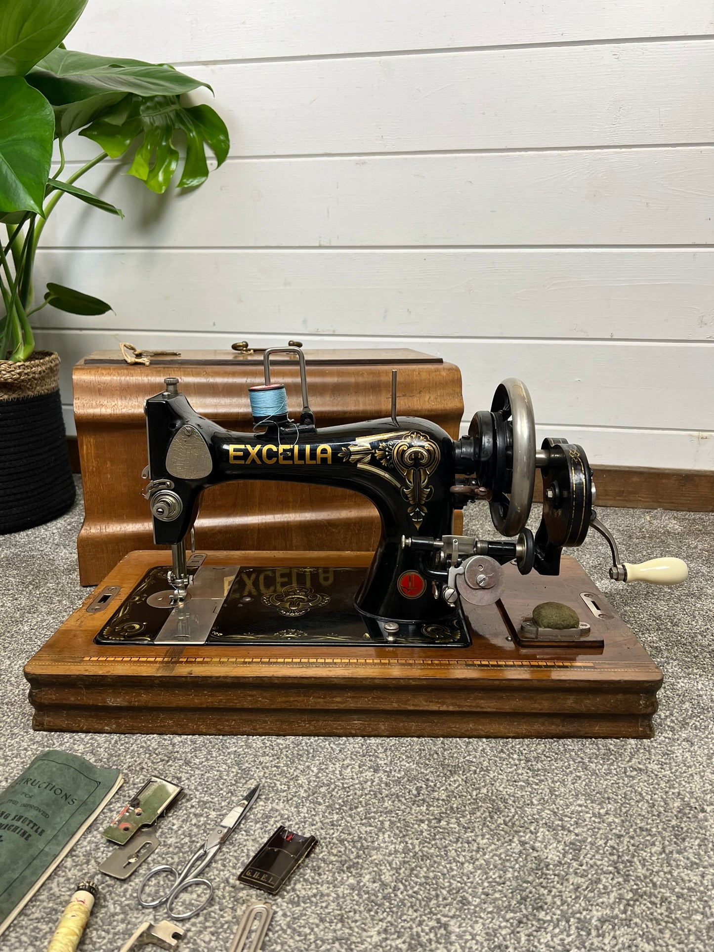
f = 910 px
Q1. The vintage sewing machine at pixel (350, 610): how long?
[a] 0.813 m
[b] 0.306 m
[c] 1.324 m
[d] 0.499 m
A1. d

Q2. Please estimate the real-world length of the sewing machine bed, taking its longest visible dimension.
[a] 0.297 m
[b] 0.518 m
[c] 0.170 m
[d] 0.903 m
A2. b

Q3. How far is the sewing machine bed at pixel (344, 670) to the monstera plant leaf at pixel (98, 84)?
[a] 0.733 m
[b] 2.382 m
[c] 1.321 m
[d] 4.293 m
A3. a

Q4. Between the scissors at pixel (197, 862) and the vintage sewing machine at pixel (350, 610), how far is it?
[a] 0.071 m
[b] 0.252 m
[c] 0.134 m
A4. b

